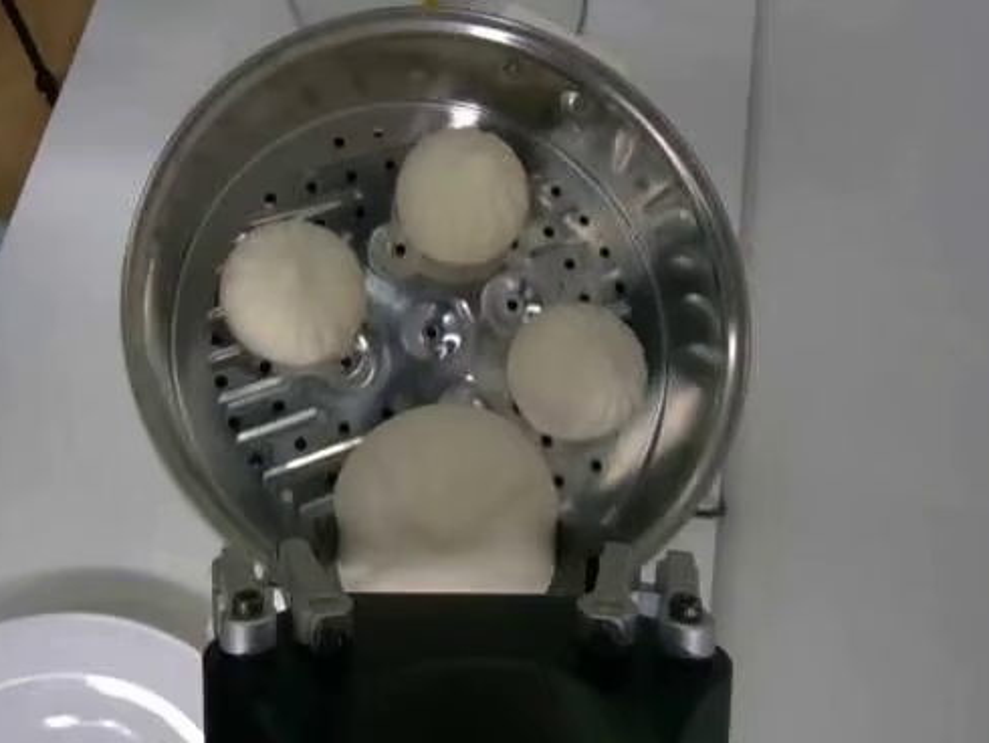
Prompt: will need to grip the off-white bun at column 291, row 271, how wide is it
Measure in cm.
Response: 7.2 cm

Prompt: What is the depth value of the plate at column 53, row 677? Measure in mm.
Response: 428 mm

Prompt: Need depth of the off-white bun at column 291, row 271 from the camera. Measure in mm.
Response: 327 mm

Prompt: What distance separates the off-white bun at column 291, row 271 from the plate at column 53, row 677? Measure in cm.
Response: 31.6 cm

